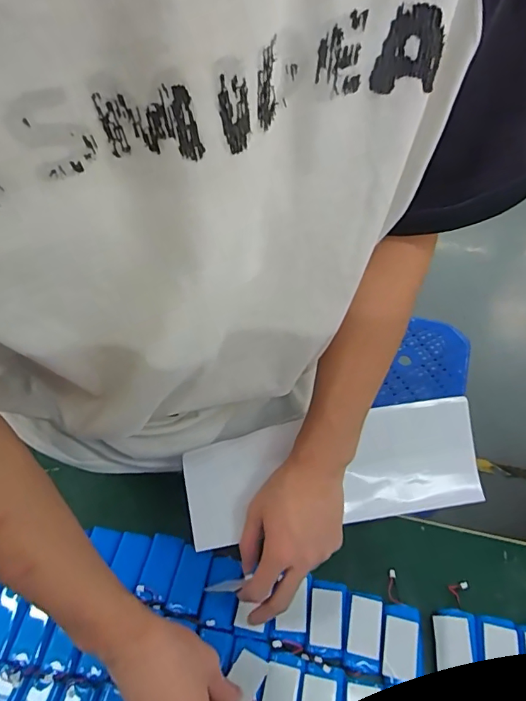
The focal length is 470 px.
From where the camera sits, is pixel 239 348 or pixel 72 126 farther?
pixel 239 348

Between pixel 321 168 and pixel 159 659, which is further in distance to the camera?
pixel 159 659

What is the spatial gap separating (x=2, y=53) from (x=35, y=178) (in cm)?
4.6

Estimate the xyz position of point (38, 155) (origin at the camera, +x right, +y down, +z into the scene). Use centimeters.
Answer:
(-8.9, -7.7, 18.6)

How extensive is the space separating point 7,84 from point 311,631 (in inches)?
19.57

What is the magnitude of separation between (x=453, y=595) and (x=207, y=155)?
1.636ft

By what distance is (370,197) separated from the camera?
0.267 m

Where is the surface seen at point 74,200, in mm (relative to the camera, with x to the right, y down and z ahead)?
(-83, -66, 207)

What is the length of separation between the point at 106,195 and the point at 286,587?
0.358 meters

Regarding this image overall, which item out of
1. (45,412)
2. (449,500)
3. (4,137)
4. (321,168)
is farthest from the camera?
(449,500)

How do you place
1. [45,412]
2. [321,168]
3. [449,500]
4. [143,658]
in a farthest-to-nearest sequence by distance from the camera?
[449,500] → [45,412] → [143,658] → [321,168]

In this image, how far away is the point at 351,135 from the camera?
239 mm

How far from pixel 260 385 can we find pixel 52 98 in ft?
0.863

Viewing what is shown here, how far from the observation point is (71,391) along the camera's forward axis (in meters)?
0.390

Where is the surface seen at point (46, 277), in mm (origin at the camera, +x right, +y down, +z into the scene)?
(-110, -37, 240)

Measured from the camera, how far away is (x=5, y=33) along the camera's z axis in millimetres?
152

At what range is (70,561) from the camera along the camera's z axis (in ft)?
1.161

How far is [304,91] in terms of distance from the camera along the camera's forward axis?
0.691 ft

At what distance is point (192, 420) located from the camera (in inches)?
17.65

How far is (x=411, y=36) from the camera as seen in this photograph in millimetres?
207

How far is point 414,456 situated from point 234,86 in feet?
1.398

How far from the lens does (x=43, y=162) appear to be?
189mm

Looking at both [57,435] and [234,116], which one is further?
[57,435]
